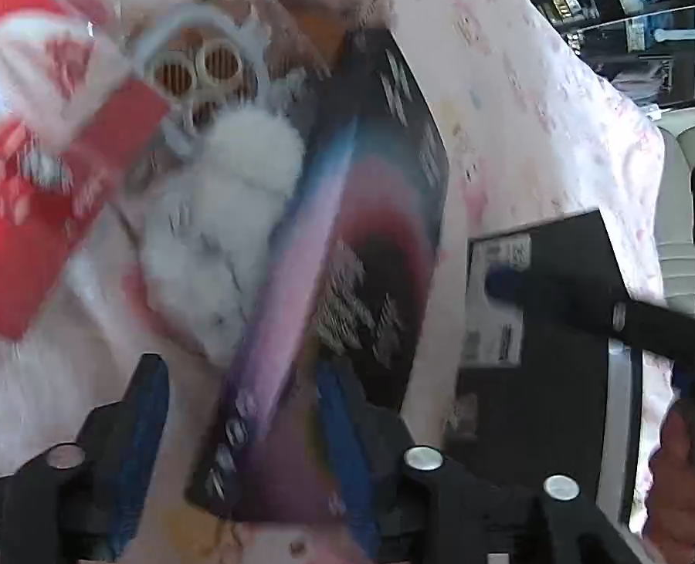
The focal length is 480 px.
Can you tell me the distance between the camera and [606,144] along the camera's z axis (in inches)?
41.54

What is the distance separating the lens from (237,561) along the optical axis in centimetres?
13.5

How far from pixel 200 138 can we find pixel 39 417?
9.4 cm

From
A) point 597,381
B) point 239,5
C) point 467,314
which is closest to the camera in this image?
point 239,5

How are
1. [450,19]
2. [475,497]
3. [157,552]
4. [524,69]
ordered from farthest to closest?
[524,69]
[450,19]
[157,552]
[475,497]

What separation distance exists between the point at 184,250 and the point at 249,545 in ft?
0.33

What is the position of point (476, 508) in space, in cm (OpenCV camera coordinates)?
(2.3, 3.7, 7.1)

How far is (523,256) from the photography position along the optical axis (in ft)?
1.00

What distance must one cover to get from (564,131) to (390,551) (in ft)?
2.96

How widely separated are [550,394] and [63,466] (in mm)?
239

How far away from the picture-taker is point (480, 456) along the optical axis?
249mm

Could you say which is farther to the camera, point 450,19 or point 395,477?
point 450,19

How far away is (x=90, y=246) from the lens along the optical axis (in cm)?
11.7

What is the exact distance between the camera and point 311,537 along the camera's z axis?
0.497 ft

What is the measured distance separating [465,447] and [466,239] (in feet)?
0.44

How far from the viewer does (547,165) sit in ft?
1.87

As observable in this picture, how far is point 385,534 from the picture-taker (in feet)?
0.23

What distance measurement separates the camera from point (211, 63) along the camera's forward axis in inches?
5.43

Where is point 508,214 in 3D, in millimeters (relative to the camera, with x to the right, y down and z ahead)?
(141, -55, 391)

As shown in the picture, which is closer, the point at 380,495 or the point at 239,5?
the point at 380,495

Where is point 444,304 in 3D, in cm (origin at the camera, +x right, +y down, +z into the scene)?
(5.8, 1.3, 27.8)

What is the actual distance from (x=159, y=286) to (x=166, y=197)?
0.03m

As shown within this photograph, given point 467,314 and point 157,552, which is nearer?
point 157,552
